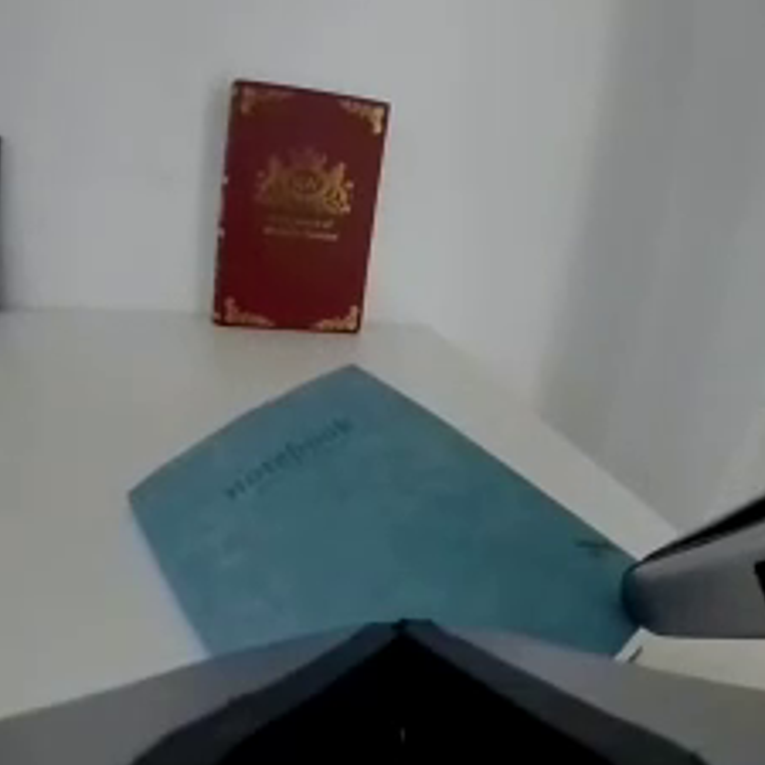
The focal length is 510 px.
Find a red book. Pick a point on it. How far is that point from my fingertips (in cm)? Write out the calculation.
Where the fingertips would meet: pixel (420, 595), depth ~ 11.0 cm
Red book: pixel (297, 198), depth ~ 55.0 cm
Forward = object depth - fingertip depth = 55.0 - 11.0 = 44.0 cm
Right of the fingertips ~ -10.5 cm
Down from the fingertips ~ -23.3 cm
Total distance = sqrt(forward**2 + right**2 + down**2) = sqrt(44.0**2 + (-10.5)**2 + (-23.3)**2) = 50.9 cm
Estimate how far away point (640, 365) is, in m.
0.82
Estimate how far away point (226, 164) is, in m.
0.52
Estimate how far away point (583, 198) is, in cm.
69.1
